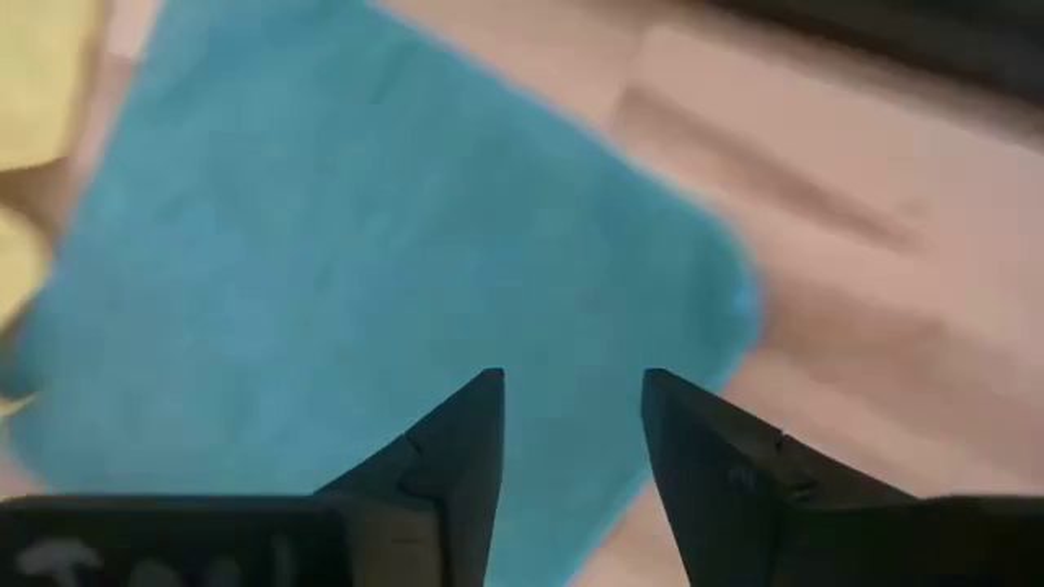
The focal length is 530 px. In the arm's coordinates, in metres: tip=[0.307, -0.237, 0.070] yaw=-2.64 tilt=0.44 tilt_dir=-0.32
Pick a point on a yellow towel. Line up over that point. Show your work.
Yellow towel: pixel (49, 26)
Spot straight below the gripper: (624, 338)
Gap right in the picture ≈ -0.280 m
Gap up in the picture ≈ 0.144 m
Picture right, in the arm's axes = (cos(yaw), sin(yaw)) = (cos(-2.64), sin(-2.64)) = (-0.877, -0.481)
Picture up, in the arm's axes = (-sin(yaw), cos(yaw)) = (0.481, -0.877)
Move = gap right × picture right + gap up × picture up = -0.280 × (-0.877, -0.481) + 0.144 × (0.481, -0.877) = (0.315, 0.008) m
Target = tip + move = (0.307, -0.237) + (0.315, 0.008) = (0.622, -0.229) m
Distance to move = √(0.315² + 0.008²) = 0.315 m
Lined up before moving (within 0.02 m)? 0.315 ≥ 0.02, so no
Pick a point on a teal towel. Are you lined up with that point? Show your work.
Teal towel: pixel (361, 233)
Spot straight below the gripper: (624, 338)
Gap right in the picture ≈ -0.106 m
Gap up in the picture ≈ 0.038 m
Picture right, in the arm's axes = (cos(yaw), sin(yaw)) = (cos(-2.64), sin(-2.64)) = (-0.877, -0.481)
Picture up, in the arm's axes = (-sin(yaw), cos(yaw)) = (0.481, -0.877)
Move = gap right × picture right + gap up × picture up = -0.106 × (-0.877, -0.481) + 0.038 × (0.481, -0.877) = (0.111, 0.018) m
Target = tip + move = (0.307, -0.237) + (0.111, 0.018) = (0.418, -0.219) m
Distance to move = √(0.111² + 0.018²) = 0.112 m
Lined up (within 0.02 m)? 0.112 ≥ 0.02, so no
